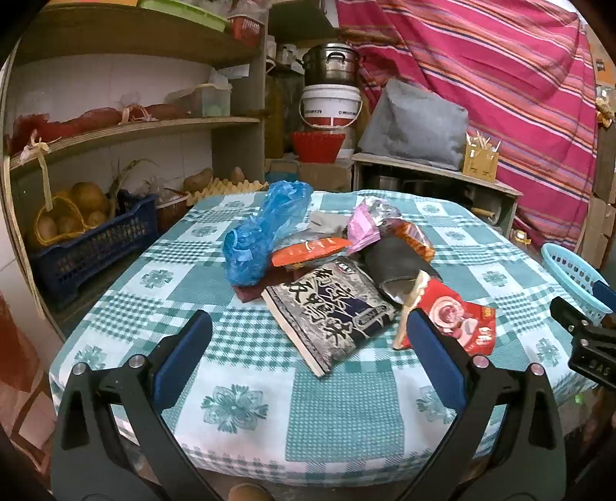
Query: For this image, determine the depth of the spot at <438, 91>. [cm]
Result: Approx. 93.0cm.
Query: Which is farther from the spot the photo was taken from, the spot at <149, 93> or the spot at <364, 294>?
Result: The spot at <149, 93>.
Query: Is it the case that the spot at <117, 305> lies farther from the camera than the spot at <293, 410>?
Result: Yes.
Query: The spot at <438, 91> to the spot at <312, 274>, how far, in cm?
Result: Approx. 129.7cm.
Query: What's the z-distance of the spot at <312, 274> from the camera, in cm?
Result: Approx. 22.8cm.
Query: So how far away from us is the spot at <456, 288> in this picture, in cm?
Result: Approx. 25.9cm.
Query: Find the distance between the spot at <117, 305> and the spot at <456, 288>. [cm]
Result: Approx. 42.4cm.
